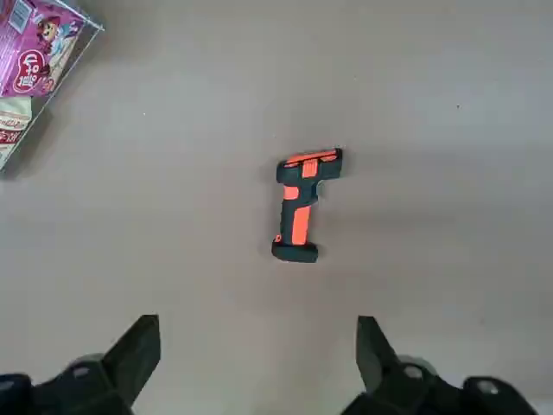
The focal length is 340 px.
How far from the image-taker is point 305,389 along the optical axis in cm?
66.7

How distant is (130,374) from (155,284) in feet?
1.768

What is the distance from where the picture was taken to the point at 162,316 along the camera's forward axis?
0.632 metres

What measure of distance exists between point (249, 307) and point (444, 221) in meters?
0.383

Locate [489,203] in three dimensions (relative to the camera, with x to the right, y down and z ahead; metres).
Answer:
(0.365, -0.015, 0.574)

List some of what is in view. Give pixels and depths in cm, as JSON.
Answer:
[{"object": "black-and-orange scanner", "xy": [301, 205], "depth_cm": 53.1}]

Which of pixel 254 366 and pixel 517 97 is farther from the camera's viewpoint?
pixel 254 366

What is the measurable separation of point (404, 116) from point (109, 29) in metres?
0.486

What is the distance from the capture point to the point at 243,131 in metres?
0.551

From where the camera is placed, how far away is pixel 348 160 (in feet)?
1.838

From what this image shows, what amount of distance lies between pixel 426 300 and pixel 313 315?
0.694ft

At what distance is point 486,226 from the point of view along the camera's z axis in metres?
0.584

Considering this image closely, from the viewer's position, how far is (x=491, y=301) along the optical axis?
0.617 metres

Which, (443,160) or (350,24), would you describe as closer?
(350,24)

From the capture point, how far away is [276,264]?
606 mm

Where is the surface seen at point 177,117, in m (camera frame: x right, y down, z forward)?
(-0.164, -0.155, 0.546)

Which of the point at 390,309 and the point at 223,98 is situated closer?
the point at 223,98

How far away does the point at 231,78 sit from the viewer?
53.1cm
